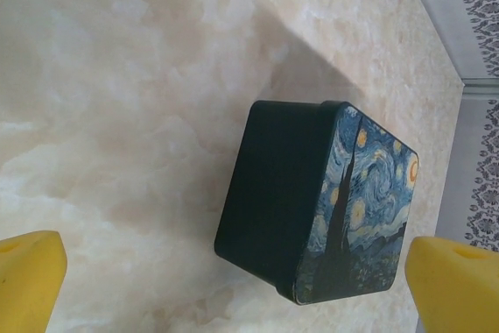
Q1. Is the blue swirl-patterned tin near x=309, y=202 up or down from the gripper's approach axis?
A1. down

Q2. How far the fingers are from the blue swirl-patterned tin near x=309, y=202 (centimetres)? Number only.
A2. 12.3

